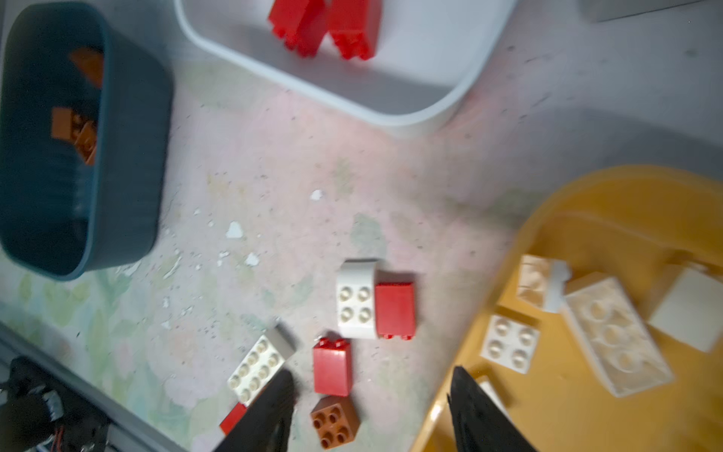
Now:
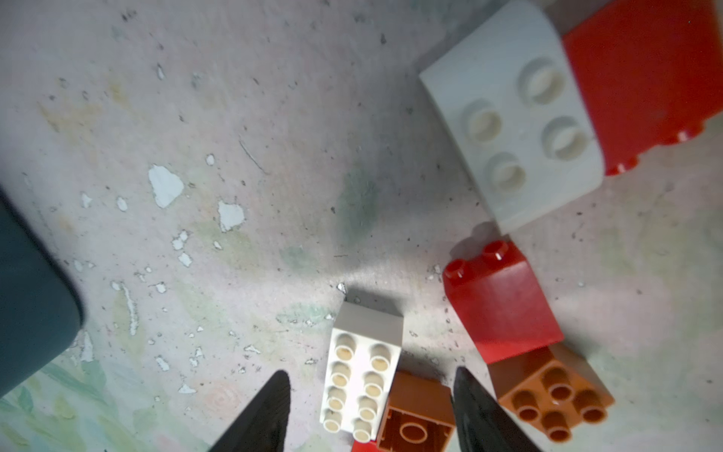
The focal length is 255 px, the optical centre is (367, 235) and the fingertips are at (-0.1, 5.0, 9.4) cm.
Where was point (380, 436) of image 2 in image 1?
[251, 402]
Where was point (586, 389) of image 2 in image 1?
[344, 426]
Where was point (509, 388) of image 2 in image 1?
[318, 409]
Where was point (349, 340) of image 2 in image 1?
[265, 344]
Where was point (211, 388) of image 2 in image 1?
[180, 332]
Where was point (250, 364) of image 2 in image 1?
[211, 331]
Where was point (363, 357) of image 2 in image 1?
[266, 356]
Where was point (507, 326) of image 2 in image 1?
[328, 377]
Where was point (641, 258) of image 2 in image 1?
[392, 381]
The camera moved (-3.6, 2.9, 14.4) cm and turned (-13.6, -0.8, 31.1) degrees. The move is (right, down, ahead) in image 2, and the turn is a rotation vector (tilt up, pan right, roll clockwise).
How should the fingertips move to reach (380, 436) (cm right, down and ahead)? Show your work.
In image 1: (251, 402)
Lens distortion: small
Corrected for the turn = (251, 402) rotated by (13.6, 0.8, -31.1) degrees = (344, 356)
Disparity in y = 356 − 436 = -80 px
Pixels from centre = 356 − 235 = 121 px
Depth = (focal length × move down − pixels from centre × move ahead) / disparity = (255 × 2.9 − 121 × 14.4) / (-80) = (739.5 − 1742.4) / (-80) = -1002.9 / (-80) = 12.5 cm
Right of the camera ≈ 0.6 cm
Down from the camera ≈ 9.2 cm
Offset = (right, down, depth) − fingertips = (0.6, 9.2, 12.5) − (-0.1, 5.0, 9.4) = (0.7, 4.2, 3.1) cm
Between the fingers? no
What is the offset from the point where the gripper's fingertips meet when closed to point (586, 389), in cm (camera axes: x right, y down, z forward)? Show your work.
In image 1: (344, 426)
Lens distortion: small, but non-square pixels can throw off triangulation
Depth ≈ 10.0 cm
Right of the camera ≈ 8.6 cm
Down from the camera ≈ 5.7 cm
Offset = (right, down, depth) − fingertips = (8.6, 5.7, 10.0) − (-0.1, 5.0, 9.4) = (8.7, 0.7, 0.6) cm
Between the fingers? no
